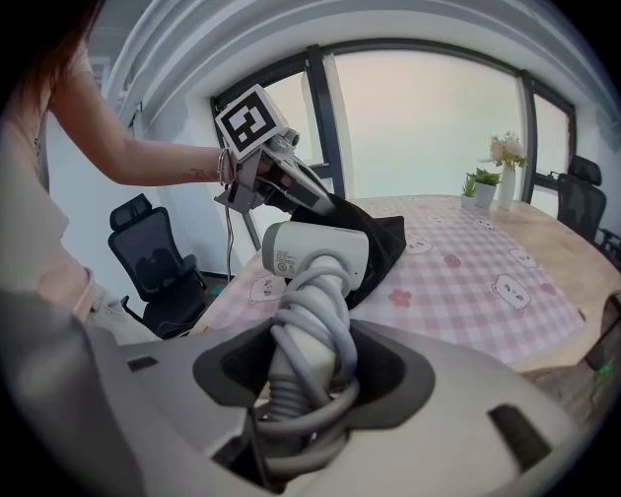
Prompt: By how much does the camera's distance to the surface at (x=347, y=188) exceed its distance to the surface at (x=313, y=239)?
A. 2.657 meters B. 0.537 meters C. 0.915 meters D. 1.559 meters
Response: C.

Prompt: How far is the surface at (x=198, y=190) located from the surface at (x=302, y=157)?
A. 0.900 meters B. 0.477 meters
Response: A.

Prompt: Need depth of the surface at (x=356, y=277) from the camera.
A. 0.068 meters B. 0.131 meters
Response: B.

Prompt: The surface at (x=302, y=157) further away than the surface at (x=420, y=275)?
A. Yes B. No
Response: A.

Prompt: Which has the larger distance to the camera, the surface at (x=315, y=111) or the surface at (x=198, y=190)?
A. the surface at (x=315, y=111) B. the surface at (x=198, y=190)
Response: B.

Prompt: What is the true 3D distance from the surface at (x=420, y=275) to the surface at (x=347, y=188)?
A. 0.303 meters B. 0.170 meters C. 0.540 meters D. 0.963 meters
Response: D.

